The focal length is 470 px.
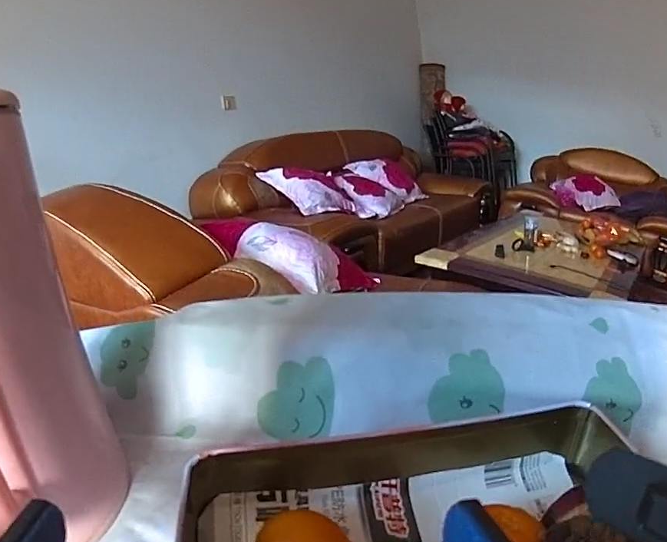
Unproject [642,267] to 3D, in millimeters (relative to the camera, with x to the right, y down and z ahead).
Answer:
(1408, -99, 1807)

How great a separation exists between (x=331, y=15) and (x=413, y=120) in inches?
52.51

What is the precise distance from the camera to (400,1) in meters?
4.095

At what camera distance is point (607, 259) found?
5.715 ft

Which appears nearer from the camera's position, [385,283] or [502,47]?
[385,283]

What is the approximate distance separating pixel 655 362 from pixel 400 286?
1336 millimetres

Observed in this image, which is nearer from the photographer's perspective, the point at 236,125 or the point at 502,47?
the point at 236,125

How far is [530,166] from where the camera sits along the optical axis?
12.792ft

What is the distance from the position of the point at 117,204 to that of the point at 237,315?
39.34 inches

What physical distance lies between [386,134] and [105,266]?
308.2cm

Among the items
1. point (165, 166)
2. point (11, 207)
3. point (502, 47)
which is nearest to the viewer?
point (11, 207)

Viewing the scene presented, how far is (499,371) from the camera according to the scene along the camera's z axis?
9.84 inches

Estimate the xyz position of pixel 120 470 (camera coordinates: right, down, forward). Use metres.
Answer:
(-0.113, 0.104, 0.215)

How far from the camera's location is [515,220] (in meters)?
2.216

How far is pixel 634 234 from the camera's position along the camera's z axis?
83.97 inches

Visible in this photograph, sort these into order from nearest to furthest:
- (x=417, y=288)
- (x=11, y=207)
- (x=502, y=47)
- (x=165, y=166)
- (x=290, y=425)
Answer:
(x=11, y=207) → (x=290, y=425) → (x=417, y=288) → (x=165, y=166) → (x=502, y=47)

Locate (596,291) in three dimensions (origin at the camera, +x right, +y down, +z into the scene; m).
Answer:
(0.891, 0.021, 1.413)

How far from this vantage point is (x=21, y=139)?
170mm

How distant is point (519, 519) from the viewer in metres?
0.153

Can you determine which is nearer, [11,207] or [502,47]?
[11,207]

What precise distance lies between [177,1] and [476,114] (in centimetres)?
297.2

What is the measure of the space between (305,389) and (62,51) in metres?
2.401

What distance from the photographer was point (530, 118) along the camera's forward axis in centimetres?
400.1
